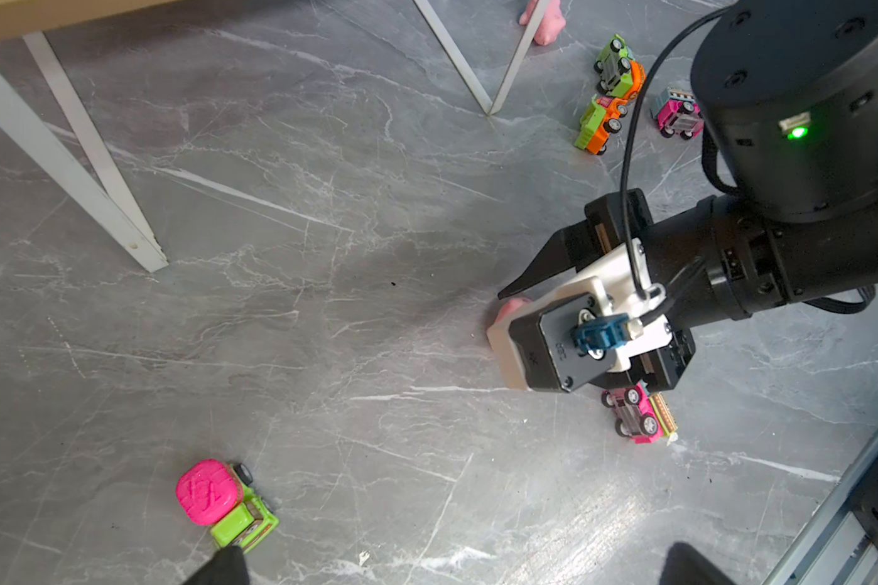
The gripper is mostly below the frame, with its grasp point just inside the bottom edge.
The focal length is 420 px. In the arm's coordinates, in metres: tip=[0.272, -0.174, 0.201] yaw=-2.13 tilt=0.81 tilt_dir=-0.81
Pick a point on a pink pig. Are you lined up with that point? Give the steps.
Pink pig: at (555, 27)
Going straight down, the gripper lands at: (379, 508)
Gap right in the picture ≈ 0.140 m
Gap up in the picture ≈ 0.386 m
Picture right, in the arm's axes = (cos(yaw), sin(yaw)) = (cos(-2.13), sin(-2.13)) = (-0.531, -0.848)
Picture up, in the arm's axes = (-sin(yaw), cos(yaw)) = (0.848, -0.531)
Move = gap right · picture right + gap up · picture up = 0.140 · (-0.531, -0.848) + 0.386 · (0.848, -0.531) = (0.253, -0.324) m
Goal = tip + move = (0.272, -0.174) + (0.253, -0.324) = (0.525, -0.498) m
Distance to move = √(0.253² + (-0.324)²) = 0.411 m
Lined up (within 0.02 m)? 0.411 ≥ 0.02, so no
